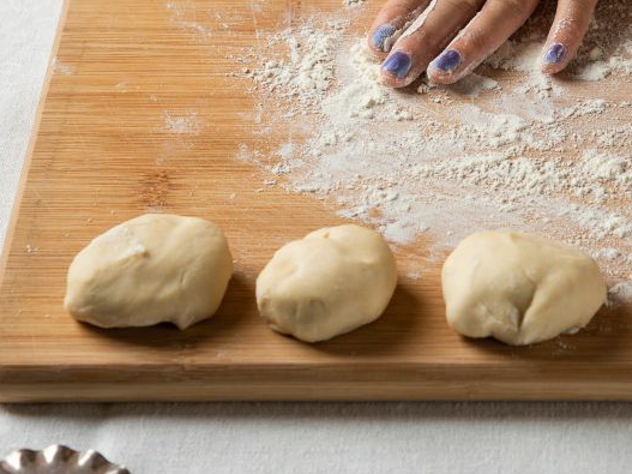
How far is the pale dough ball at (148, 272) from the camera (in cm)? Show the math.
Edge pixels: (67, 271), (233, 271)
Actual size ~ 6.1 cm
Size in the image = 233 - 67 = 166 px
Focal length ~ 2400 px
Depth = focal length * actual size / size in the image = 2400 * 6.1 / 166 = 88.2 cm
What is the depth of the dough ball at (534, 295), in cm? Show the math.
Edge pixels: (440, 287), (606, 287)
Actual size ~ 6.1 cm
Size in the image = 606 - 440 = 166 px
Depth = focal length * actual size / size in the image = 2400 * 6.1 / 166 = 88.2 cm
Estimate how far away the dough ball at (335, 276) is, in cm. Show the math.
Edge pixels: (255, 283), (398, 283)
Actual size ~ 5.3 cm
Size in the image = 398 - 255 = 143 px
Depth = focal length * actual size / size in the image = 2400 * 5.3 / 143 = 89.0 cm
